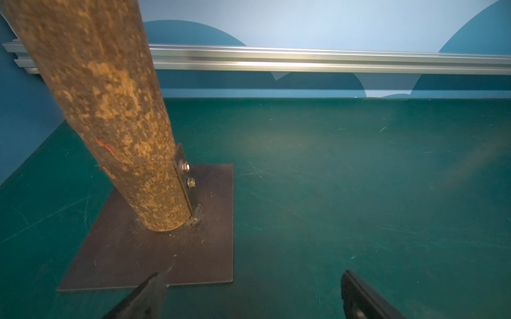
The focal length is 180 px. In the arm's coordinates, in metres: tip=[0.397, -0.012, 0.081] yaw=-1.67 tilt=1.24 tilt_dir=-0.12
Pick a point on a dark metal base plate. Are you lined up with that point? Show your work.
Dark metal base plate: at (165, 249)
Spot straight below the gripper: (248, 298)
Offset right in the picture ≈ -0.077 m
Offset up in the picture ≈ 0.035 m
Picture right, in the arm's axes = (cos(yaw), sin(yaw)) = (cos(-1.67), sin(-1.67)) = (-0.099, -0.995)
Picture up, in the arm's axes = (-sin(yaw), cos(yaw)) = (0.995, -0.099)
Move = offset right × picture right + offset up × picture up = -0.077 × (-0.099, -0.995) + 0.035 × (0.995, -0.099) = (0.042, 0.073) m
Target = tip + move = (0.397, -0.012) + (0.042, 0.073) = (0.439, 0.061) m
Length of the move = √(0.042² + 0.073²) = 0.084 m
Lined up (within 0.02 m)? 0.084 ≥ 0.02, so no
